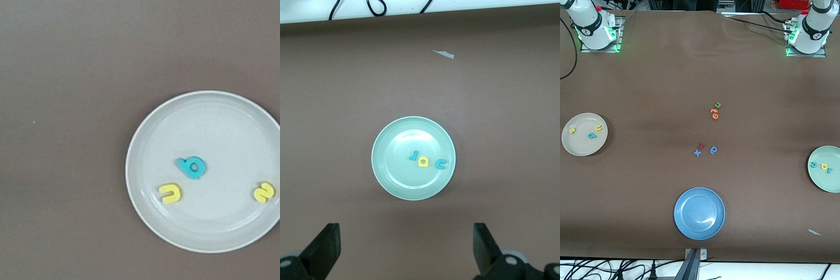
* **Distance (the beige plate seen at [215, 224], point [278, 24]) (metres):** 0.254
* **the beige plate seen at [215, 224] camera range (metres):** 0.556
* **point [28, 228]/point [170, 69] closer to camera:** point [170, 69]
